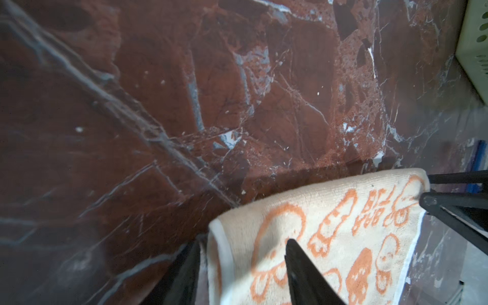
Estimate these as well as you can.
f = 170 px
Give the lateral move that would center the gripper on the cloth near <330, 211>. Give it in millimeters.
68 millimeters to the right.
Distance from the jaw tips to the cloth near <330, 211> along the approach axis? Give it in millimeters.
Roughly 36 millimeters.
